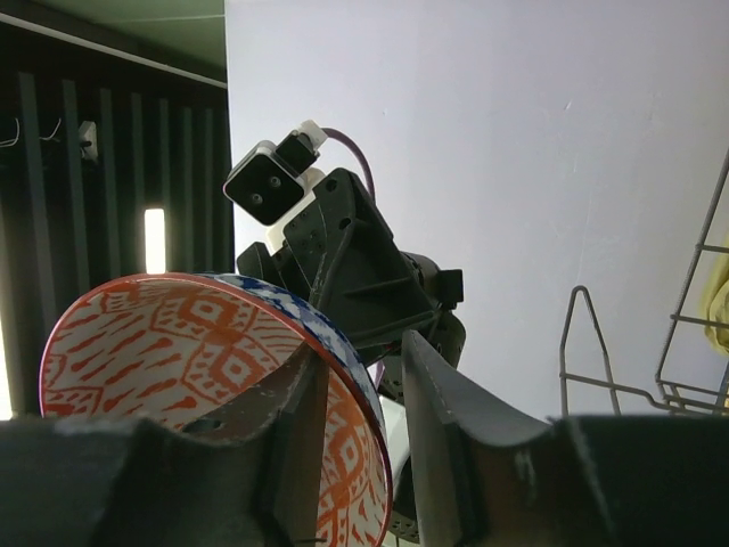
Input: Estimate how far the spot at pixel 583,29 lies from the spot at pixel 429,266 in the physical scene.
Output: 0.558m
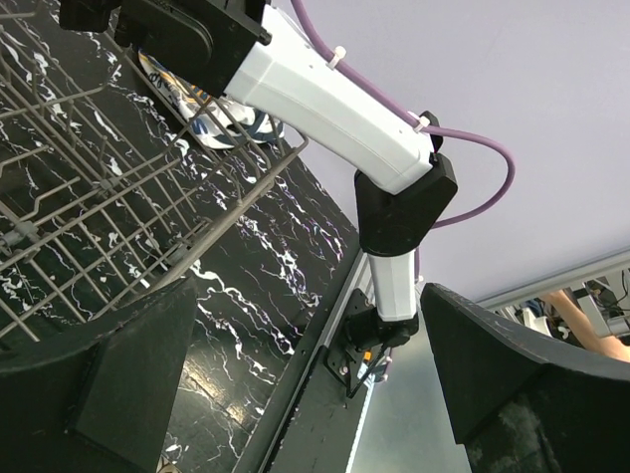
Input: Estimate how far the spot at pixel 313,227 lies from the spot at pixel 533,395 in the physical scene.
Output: 0.692m
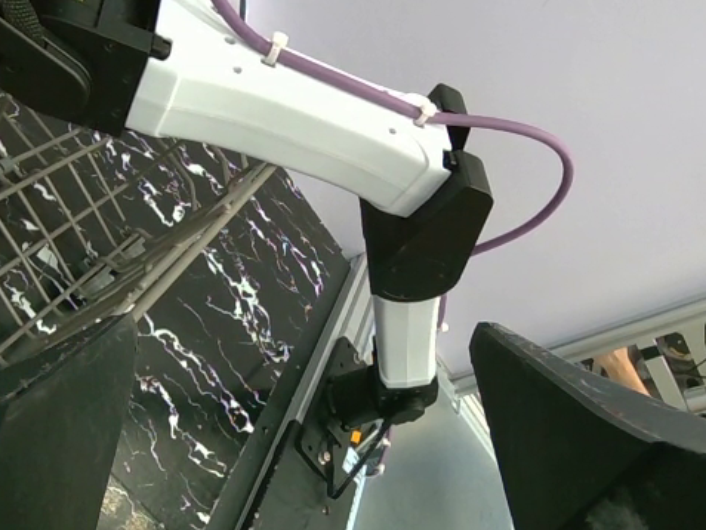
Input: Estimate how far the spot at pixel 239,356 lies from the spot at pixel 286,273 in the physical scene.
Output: 0.164m
